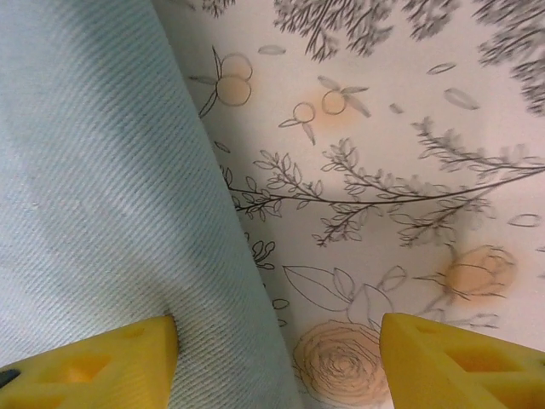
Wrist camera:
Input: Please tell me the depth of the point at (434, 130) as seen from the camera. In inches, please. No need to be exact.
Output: The depth is 4 inches.
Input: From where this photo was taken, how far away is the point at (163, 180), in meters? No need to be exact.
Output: Its depth is about 0.09 meters.
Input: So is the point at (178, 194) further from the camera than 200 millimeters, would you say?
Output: no
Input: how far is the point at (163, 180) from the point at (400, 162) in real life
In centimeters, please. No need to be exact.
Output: It's about 7 centimeters.
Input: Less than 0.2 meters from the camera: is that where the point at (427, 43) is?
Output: yes
